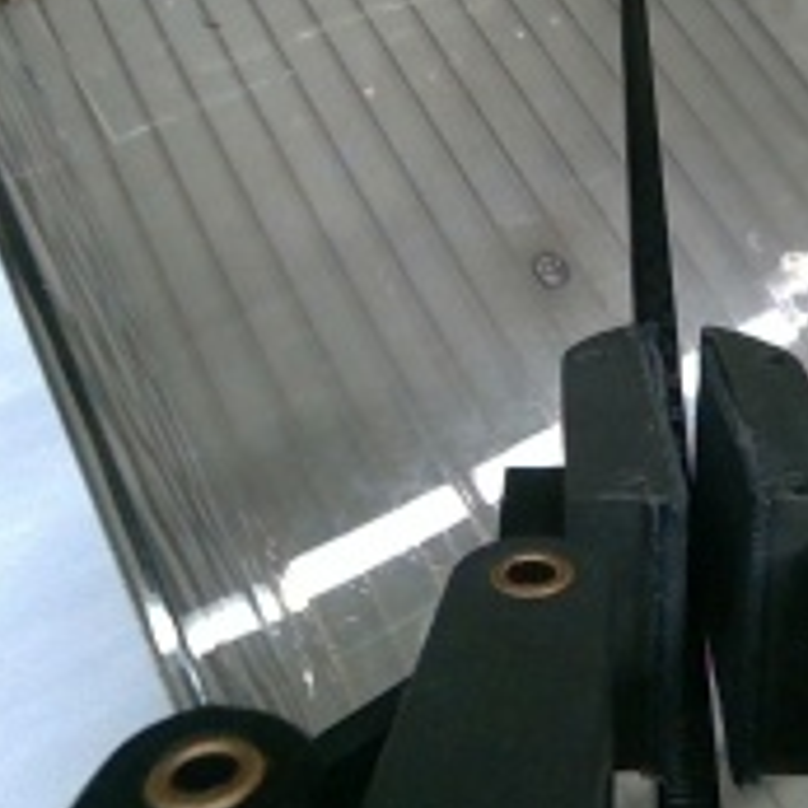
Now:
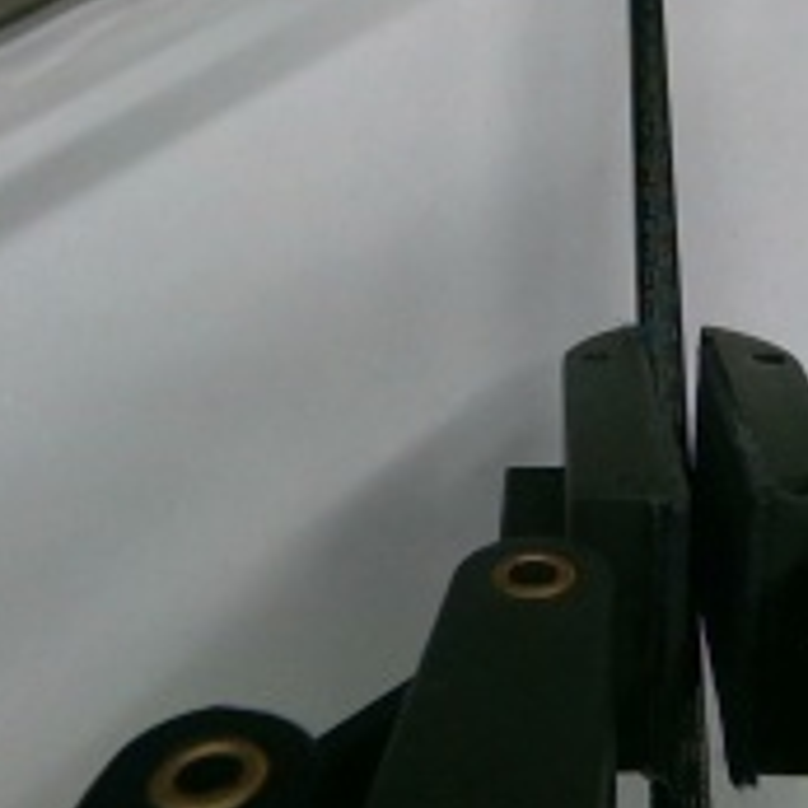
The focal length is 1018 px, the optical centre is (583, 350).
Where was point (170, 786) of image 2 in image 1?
on the gripper
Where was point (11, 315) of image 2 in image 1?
out of view
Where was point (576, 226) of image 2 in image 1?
out of view
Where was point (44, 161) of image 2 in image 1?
out of view
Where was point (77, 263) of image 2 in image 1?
out of view
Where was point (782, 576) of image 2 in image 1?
on the gripper
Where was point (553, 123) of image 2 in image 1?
out of view
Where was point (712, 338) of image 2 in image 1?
on the gripper
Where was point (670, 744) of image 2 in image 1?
on the gripper
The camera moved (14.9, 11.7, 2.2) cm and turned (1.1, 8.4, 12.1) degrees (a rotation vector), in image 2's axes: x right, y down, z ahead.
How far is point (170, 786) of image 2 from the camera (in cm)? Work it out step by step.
In image 1: it moves with the camera, so can't triangulate
Depth by eye ~ 5.5 cm
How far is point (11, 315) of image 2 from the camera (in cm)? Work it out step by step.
In image 1: out of view, so can't triangulate
Depth by eye ~ 13.5 cm
